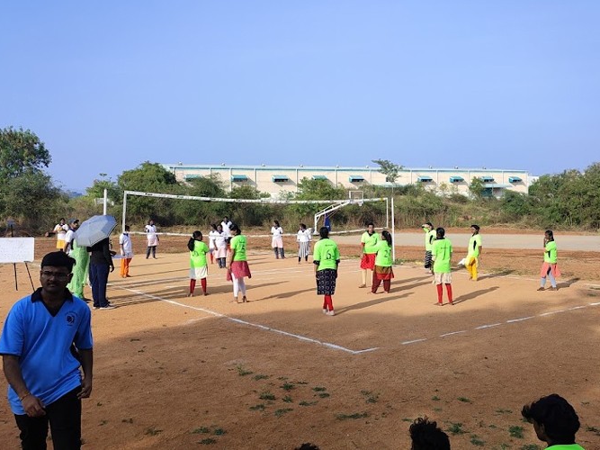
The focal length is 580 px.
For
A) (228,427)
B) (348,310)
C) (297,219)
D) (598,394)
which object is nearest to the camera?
(228,427)

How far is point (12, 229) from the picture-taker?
55.1 ft

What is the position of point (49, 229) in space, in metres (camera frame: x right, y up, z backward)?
(-16.62, -0.33, -38.68)

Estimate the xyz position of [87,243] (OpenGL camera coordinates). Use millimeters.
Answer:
(-4108, -357, -11254)

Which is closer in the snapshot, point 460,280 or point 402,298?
point 402,298

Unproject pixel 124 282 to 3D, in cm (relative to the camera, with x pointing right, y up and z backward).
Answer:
(-502, -164, -1665)

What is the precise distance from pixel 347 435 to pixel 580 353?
15.4ft

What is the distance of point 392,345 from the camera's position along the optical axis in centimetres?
875

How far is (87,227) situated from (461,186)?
7208cm

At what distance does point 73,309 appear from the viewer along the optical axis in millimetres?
3637

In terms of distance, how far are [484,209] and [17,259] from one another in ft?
160

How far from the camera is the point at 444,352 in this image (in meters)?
8.27

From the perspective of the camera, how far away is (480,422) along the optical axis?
5.51 m

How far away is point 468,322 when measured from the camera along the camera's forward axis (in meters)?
10.5

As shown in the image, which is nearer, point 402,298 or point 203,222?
point 402,298

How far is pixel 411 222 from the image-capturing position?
5070cm

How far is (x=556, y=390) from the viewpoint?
655 cm

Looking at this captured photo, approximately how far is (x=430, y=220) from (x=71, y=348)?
49.0 meters

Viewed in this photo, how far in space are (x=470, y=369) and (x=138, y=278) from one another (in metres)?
12.5

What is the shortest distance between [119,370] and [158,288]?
26.6ft

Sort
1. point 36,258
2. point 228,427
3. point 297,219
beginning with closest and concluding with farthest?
point 228,427 → point 36,258 → point 297,219

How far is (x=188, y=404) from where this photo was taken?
19.8ft

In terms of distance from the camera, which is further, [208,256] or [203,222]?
[203,222]
